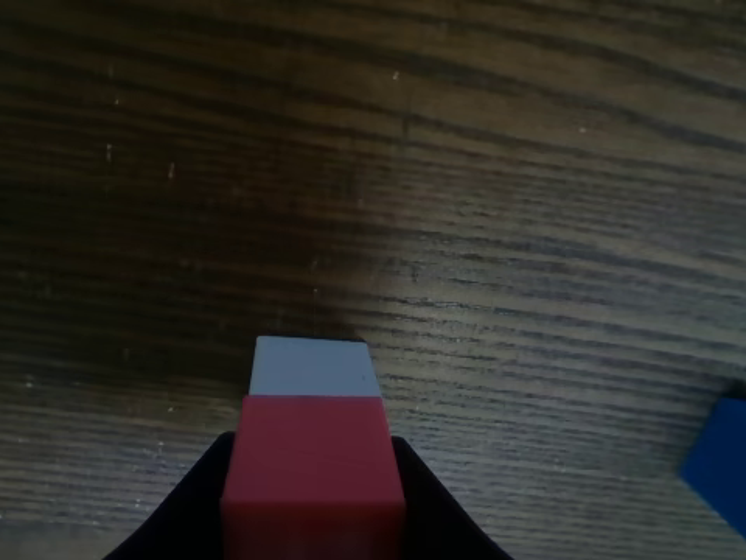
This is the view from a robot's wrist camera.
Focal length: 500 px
Operator: Compute the displacement from the fingertips to the red block @ <316, 451> in the end-effector frame. Report lengths in metres.
Robot: 0.002 meters right, 0.015 meters up, 0.011 meters back
